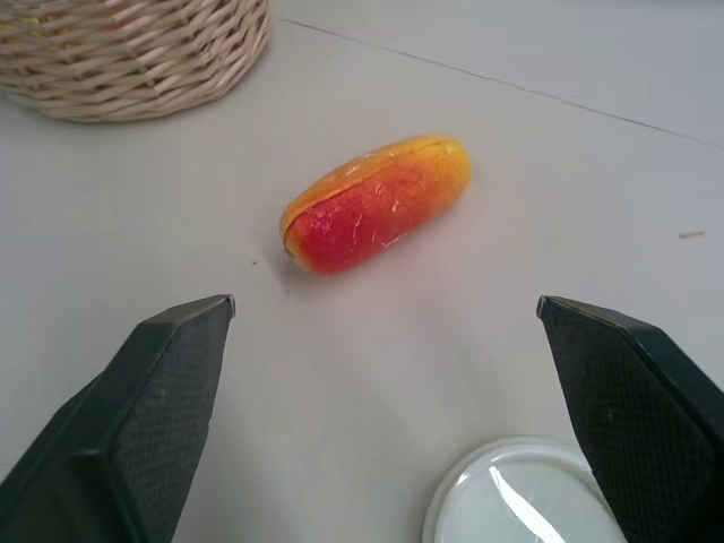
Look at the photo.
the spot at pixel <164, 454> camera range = 6.5 cm
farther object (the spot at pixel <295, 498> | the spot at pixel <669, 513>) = the spot at pixel <295, 498>
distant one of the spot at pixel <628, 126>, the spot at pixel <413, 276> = the spot at pixel <628, 126>
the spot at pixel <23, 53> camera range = 24.7 cm
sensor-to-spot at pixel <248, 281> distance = 23.6 cm
